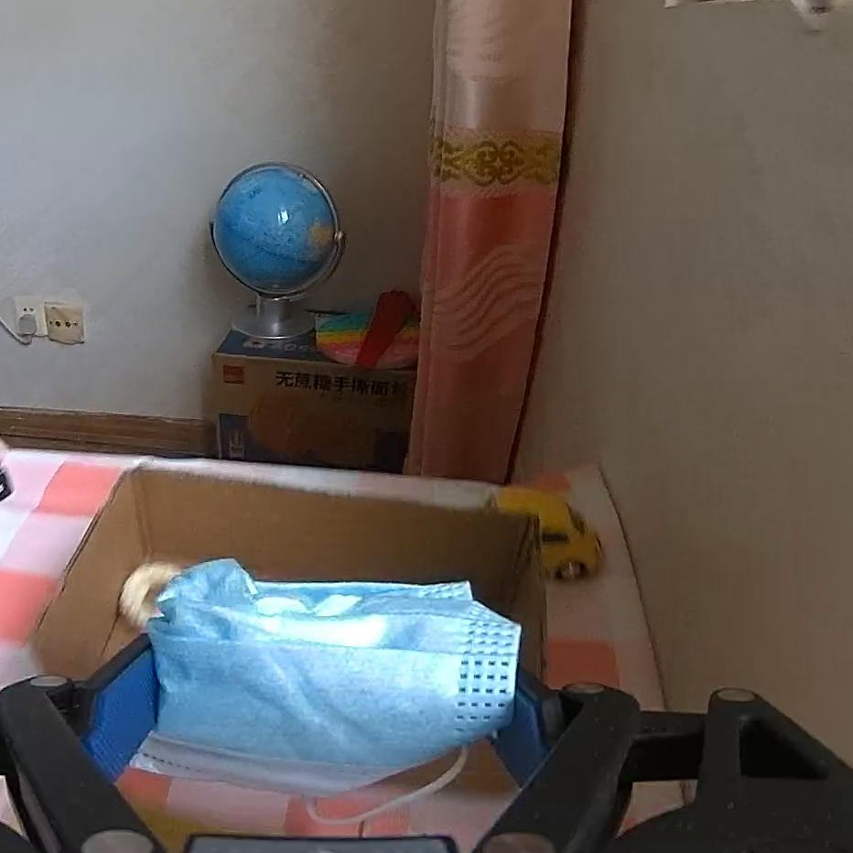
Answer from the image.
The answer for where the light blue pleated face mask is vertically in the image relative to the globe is down.
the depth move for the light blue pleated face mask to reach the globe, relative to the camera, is farther
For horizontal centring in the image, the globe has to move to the right.
